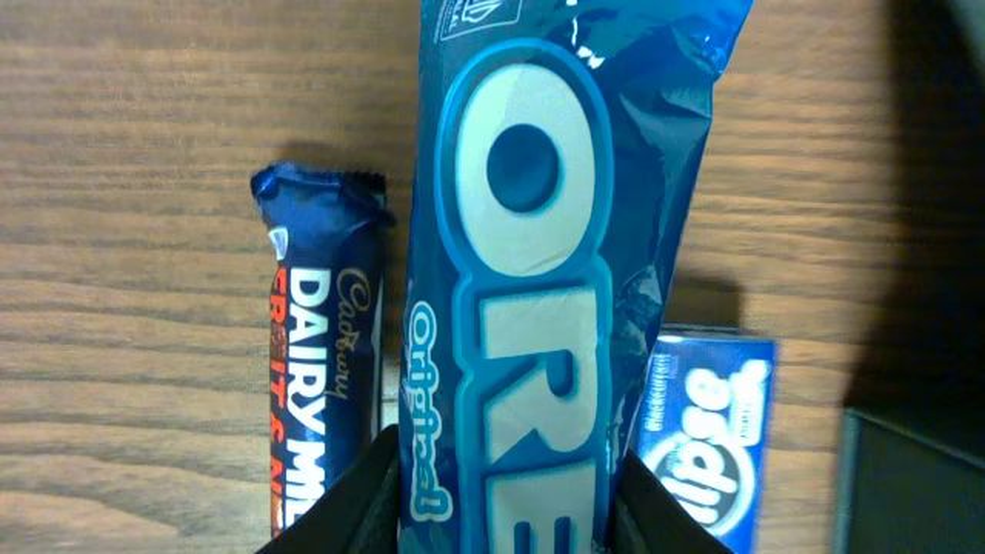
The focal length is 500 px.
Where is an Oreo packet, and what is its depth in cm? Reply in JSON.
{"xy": [565, 117], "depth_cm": 6.5}
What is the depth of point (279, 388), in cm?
12.2
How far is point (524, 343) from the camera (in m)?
0.065
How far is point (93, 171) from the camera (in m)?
0.138
